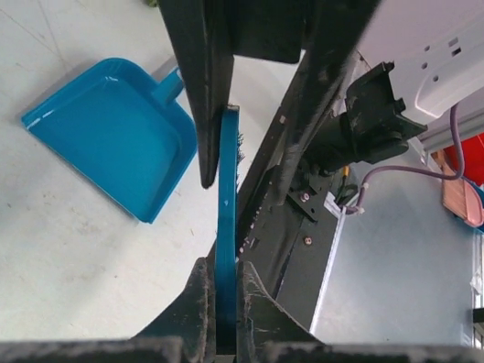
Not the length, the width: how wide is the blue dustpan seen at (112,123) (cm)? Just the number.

12.0

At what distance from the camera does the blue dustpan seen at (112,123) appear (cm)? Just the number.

35.1

